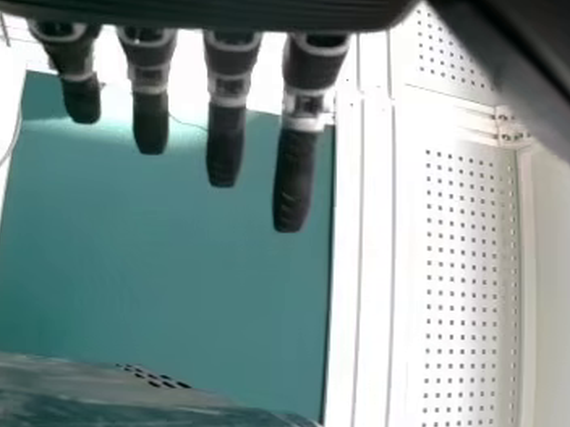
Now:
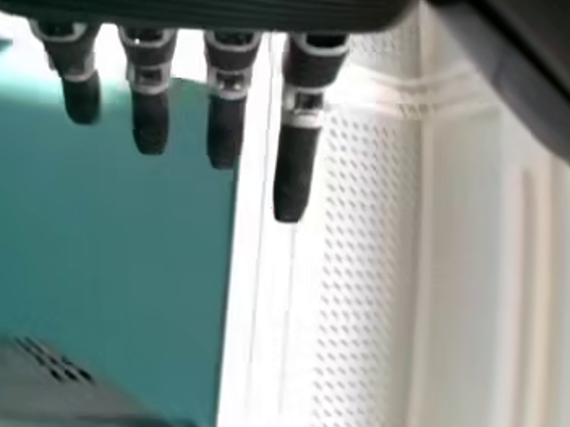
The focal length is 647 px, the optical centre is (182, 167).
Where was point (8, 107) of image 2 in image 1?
[106, 149]
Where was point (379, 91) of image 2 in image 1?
[470, 120]
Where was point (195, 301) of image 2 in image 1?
[296, 337]
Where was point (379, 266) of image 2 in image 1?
[482, 298]
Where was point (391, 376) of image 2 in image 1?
[498, 411]
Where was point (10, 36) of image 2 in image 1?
[105, 81]
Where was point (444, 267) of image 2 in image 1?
[548, 296]
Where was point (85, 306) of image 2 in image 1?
[186, 343]
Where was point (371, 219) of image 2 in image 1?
[472, 251]
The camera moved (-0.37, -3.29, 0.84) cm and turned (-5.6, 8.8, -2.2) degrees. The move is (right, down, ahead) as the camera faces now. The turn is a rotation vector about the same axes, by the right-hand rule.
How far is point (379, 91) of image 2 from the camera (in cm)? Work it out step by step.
Match in image 1: (470, 120)
Lens distortion: too large to triangulate
Estimated depth ≈ 106.0 cm
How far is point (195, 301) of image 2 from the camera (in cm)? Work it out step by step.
Match in image 1: (296, 337)
Lens distortion: too large to triangulate
Estimated depth ≈ 84.5 cm
